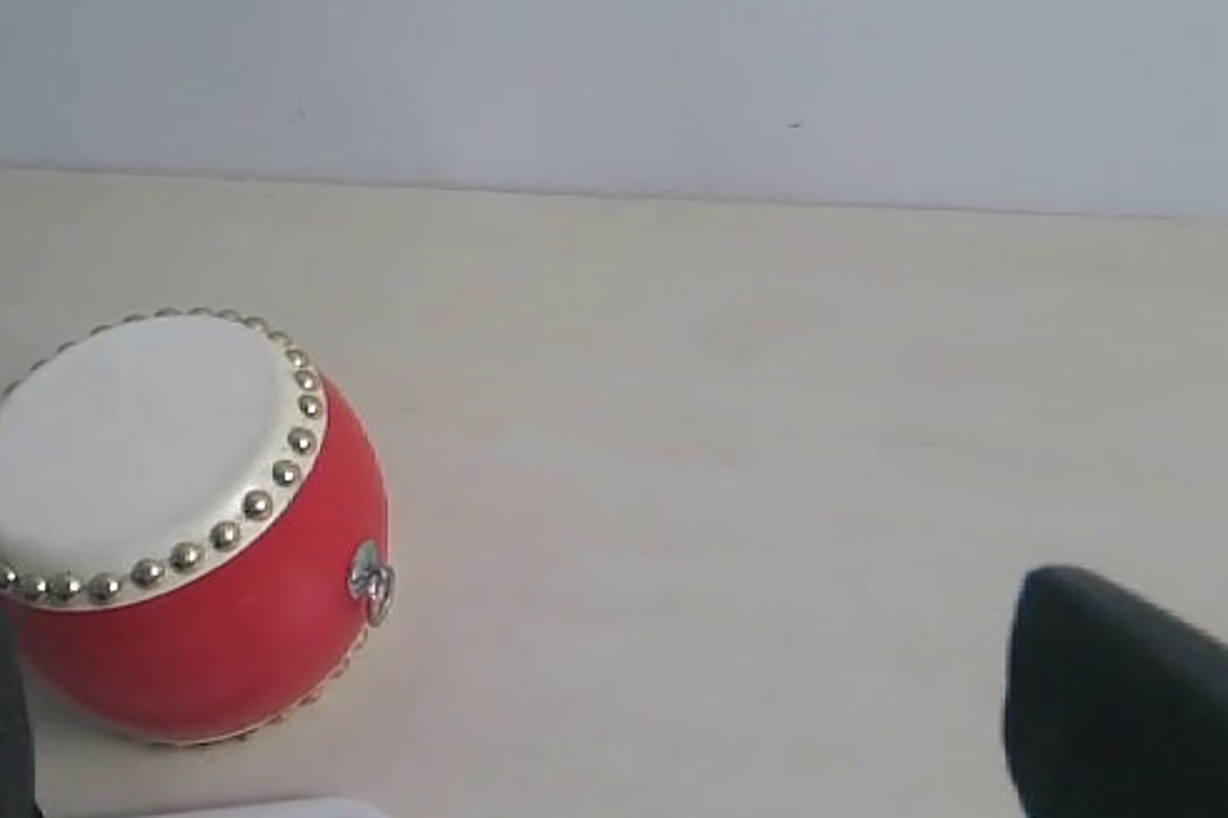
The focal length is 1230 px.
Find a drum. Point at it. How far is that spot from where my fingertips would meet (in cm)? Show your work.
Where the fingertips would meet: pixel (510, 678), depth ≈ 12.0 cm
Drum: pixel (173, 506), depth ≈ 37.4 cm
Forward = object depth − fingertip depth = 37.4 − 12.0 = 25.4 cm
Right of the fingertips ≈ -9.8 cm
Down from the fingertips ≈ 1.9 cm
Straight-line distance = √(forward² + right² + down²) = √(25.4² + (-9.8)² + 1.9²) = 27.3 cm
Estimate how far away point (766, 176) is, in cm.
59.2
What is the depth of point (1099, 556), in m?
0.431
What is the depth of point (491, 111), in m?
0.608
